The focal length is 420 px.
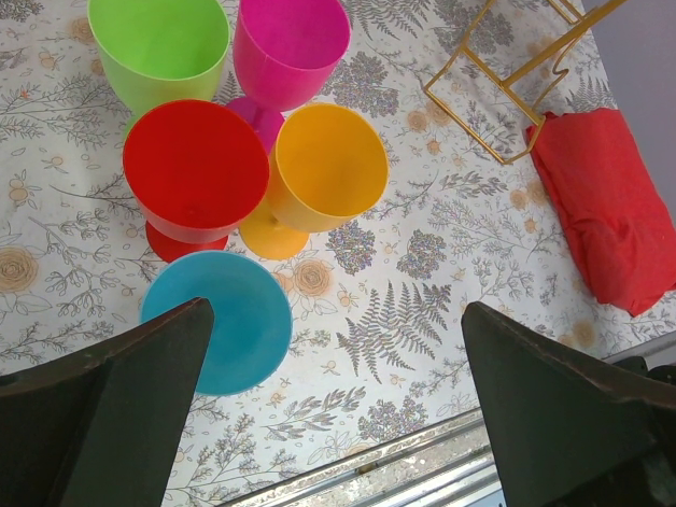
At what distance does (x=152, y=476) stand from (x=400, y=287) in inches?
15.14

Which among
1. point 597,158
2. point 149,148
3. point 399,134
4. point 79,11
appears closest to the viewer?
point 149,148

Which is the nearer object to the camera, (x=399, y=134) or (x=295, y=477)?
(x=295, y=477)

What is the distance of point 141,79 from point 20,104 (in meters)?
0.20

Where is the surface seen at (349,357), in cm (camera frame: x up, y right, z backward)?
(-10.8, 1.2, -43.2)

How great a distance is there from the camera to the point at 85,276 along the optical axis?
362 millimetres

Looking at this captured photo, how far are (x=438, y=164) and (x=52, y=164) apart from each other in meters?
0.42

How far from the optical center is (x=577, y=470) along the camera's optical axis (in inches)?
3.09

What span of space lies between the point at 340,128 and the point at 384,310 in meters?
0.22

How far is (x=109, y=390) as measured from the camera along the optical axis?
0.283ft

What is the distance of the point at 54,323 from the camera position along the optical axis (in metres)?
0.35

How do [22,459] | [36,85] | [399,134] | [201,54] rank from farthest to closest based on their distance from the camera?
[399,134] → [36,85] → [201,54] → [22,459]

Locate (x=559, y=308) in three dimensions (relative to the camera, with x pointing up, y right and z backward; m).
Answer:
(-0.073, 0.296, -0.553)

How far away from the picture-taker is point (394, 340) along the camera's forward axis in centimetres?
45.5

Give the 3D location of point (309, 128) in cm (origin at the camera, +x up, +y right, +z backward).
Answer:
(9.2, -2.1, -31.0)

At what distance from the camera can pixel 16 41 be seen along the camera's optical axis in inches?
15.13

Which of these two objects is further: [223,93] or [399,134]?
[399,134]

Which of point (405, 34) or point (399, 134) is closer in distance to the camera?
point (399, 134)

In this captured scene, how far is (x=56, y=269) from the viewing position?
13.99 inches

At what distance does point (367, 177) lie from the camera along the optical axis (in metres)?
0.31

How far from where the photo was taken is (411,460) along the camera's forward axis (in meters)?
0.43

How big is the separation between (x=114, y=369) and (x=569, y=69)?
79.7 centimetres

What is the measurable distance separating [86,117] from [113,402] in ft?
1.28
